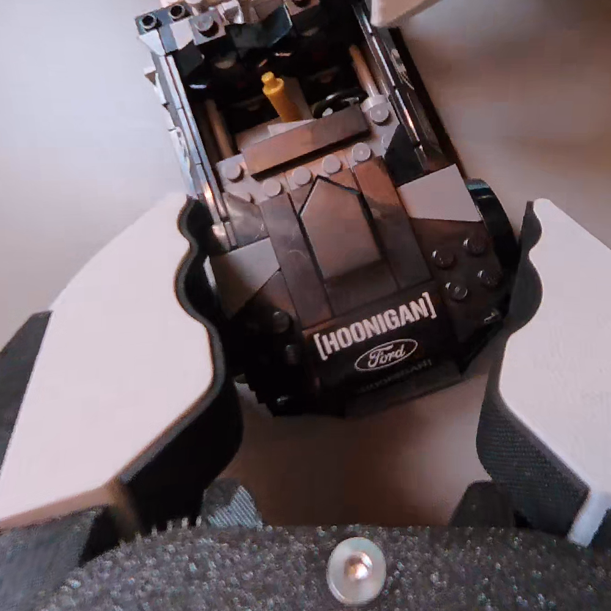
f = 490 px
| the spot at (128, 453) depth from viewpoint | 2.8 inches |
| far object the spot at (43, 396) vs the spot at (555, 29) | The spot at (555, 29) |
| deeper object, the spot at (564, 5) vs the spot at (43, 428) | The spot at (564, 5) |
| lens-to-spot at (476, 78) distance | 5.4 inches |
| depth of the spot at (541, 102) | 5.3 inches |
